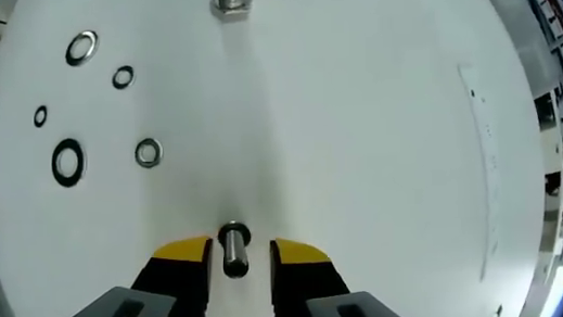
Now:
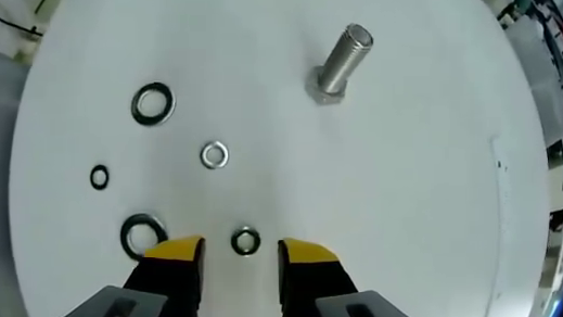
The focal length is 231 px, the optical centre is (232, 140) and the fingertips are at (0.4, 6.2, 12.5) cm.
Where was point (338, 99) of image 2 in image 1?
[243, 13]
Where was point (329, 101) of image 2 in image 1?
[232, 17]
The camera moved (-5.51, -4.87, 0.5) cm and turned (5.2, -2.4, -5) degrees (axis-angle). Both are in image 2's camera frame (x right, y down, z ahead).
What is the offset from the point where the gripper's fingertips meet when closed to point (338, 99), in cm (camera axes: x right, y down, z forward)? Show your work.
In image 1: (243, 13)
Lens distortion: too large to triangulate
Estimated depth: about 15.4 cm
Right of the camera: about 7.8 cm
Down from the camera: about -3.0 cm
From the fingertips = (right, down, depth) - fingertips = (7.8, -3.0, 15.4) - (0.4, 6.2, 12.5) = (7.4, -9.2, 2.9) cm
If I closed now, would that point be between the fingertips? no
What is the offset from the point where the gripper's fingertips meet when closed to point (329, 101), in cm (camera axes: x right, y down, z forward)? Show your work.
In image 1: (232, 17)
Lens distortion: noticeable, but triangulation still works here
Corrected for the turn = (232, 17) rotated by (-5.2, 2.4, 5) degrees = (251, 43)
Disparity in x = 251 - 329 = -78 px
Pixels from centre = 251 - 232 = 19 px
Depth = (focal length * move right - pixels from centre * move ahead) / disparity = (231 * (-5.51) - 19 * 0.5) / (-78) = (-1272.81 - 9.5) / (-78) = -1282.31 / (-78) = 16.4 cm
Right of the camera: about 7.4 cm
Down from the camera: about -3.0 cm
From the fingertips = (right, down, depth) - fingertips = (7.4, -3.0, 16.4) - (0.4, 6.2, 12.5) = (7.0, -9.2, 3.9) cm
If I closed now, would that point be between the fingertips? no
